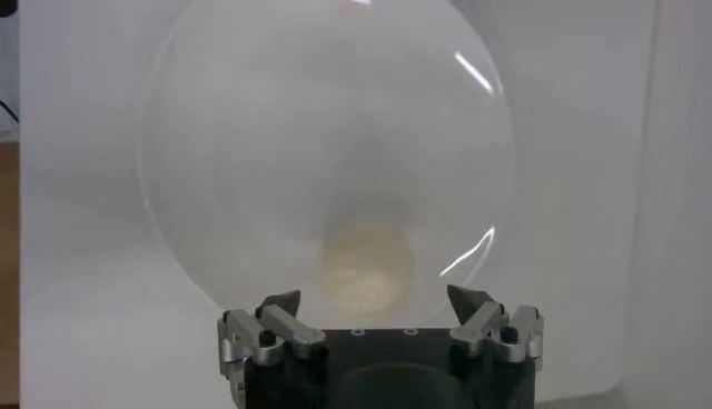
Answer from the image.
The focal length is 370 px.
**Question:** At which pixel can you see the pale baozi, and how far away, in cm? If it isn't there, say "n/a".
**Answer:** [364, 265], 33 centimeters

